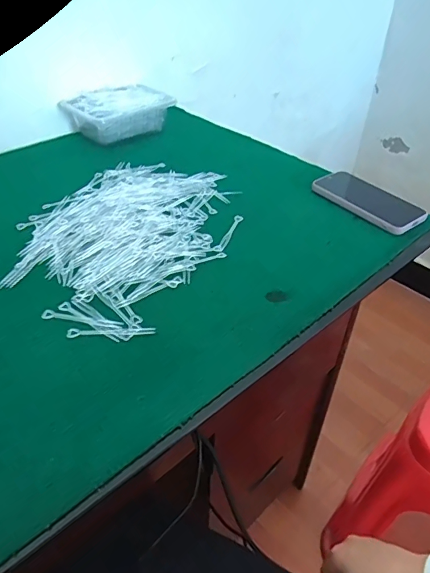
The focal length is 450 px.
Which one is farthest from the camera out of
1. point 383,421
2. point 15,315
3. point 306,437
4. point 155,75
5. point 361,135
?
point 361,135

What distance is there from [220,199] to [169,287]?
8.29 inches

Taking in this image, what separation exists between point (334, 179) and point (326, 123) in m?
0.73

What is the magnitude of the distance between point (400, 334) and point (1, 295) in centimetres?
129.5

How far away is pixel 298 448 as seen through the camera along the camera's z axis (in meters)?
0.86

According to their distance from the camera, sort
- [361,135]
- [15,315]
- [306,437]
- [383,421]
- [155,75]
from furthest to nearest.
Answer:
[361,135] > [383,421] > [155,75] > [306,437] > [15,315]

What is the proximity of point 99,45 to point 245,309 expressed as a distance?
869mm

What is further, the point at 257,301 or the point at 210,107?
the point at 210,107

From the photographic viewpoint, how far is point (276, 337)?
0.45m

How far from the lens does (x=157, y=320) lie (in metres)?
0.46

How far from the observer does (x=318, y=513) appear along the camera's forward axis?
1.02 m

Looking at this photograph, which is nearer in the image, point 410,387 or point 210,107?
point 210,107

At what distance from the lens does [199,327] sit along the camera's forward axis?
46.4cm

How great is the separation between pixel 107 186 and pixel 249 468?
58.6 cm

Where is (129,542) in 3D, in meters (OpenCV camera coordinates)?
(-0.084, 0.252, 0.444)

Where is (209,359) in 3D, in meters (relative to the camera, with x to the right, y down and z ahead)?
(-0.006, 0.071, 0.436)

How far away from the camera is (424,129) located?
1.36 metres

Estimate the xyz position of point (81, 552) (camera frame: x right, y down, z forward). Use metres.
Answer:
(-0.125, 0.250, 0.424)

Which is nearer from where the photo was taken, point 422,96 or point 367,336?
point 422,96

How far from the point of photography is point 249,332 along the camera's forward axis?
45.8cm

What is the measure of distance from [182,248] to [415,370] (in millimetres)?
1087

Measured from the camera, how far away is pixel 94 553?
0.43 m

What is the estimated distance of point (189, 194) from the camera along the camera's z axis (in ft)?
2.14
